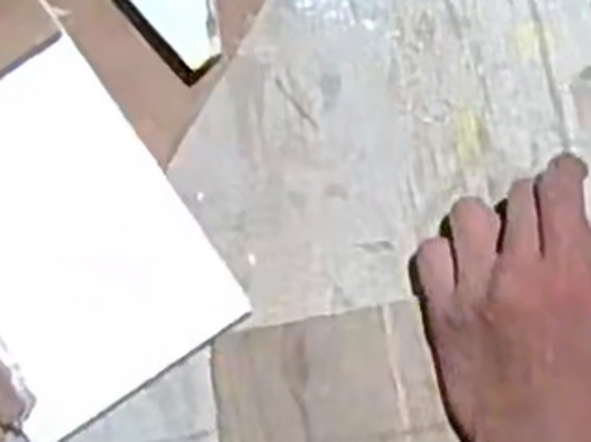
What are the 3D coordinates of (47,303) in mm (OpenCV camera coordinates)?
(-124, 41, 585)

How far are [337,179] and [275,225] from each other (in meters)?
0.04

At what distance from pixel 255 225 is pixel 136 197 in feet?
0.20

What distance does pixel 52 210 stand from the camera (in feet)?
1.91

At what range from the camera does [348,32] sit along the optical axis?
22.48 inches

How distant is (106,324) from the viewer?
1.919 ft

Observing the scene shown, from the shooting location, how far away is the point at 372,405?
0.58m

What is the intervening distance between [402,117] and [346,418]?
0.15 metres

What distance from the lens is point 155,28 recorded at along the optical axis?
55.6 cm

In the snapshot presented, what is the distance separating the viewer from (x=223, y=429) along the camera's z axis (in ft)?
1.95

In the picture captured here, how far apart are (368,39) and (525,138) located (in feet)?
0.30

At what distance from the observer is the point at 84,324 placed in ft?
1.92

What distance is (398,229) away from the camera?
580mm

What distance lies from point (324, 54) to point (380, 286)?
120mm

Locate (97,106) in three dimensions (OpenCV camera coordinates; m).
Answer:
(-0.099, -0.057, 0.576)

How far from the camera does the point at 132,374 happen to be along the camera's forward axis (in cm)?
58.5

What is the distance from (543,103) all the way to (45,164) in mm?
251

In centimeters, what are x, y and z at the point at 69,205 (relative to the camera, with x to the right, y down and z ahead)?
(-11.3, -0.8, 58.2)
